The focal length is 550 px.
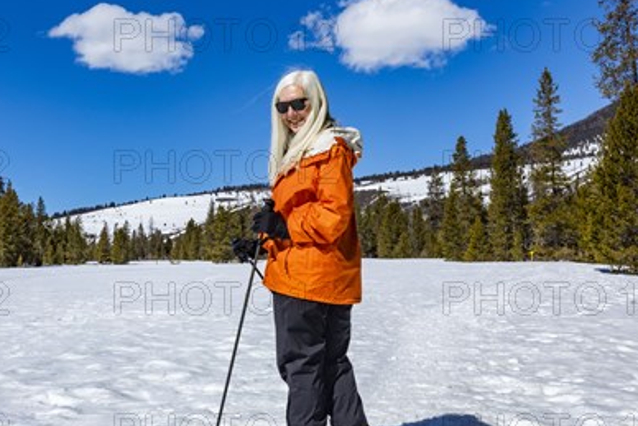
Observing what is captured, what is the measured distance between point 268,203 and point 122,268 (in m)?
35.5

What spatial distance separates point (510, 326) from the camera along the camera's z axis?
10.7 metres

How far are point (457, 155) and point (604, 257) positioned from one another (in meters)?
34.9

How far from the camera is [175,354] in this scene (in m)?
7.79

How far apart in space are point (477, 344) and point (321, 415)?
627cm

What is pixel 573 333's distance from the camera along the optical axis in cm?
969

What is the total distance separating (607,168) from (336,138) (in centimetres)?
2715

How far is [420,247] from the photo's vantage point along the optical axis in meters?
75.5

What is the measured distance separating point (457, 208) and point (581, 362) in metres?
50.7

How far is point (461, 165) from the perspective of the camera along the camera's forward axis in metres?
60.6

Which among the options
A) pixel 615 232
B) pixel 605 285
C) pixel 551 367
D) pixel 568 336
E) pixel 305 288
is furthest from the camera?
pixel 615 232

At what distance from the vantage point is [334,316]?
3621mm

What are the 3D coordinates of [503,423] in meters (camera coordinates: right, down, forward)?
(1.73, 1.99, 5.37)

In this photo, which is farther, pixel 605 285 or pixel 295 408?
pixel 605 285

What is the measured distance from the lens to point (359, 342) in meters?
9.25

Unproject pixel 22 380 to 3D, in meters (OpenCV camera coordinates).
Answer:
(-3.39, 1.92, 6.04)

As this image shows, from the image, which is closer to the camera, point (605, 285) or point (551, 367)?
point (551, 367)

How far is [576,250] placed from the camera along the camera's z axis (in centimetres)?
4001

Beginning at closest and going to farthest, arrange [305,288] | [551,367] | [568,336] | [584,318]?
[305,288]
[551,367]
[568,336]
[584,318]

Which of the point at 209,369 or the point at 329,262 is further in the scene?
the point at 209,369

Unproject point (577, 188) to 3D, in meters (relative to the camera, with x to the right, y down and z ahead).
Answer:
(17.88, -1.71, 39.92)

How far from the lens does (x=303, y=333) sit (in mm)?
3489

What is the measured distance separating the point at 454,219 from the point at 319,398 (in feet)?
182
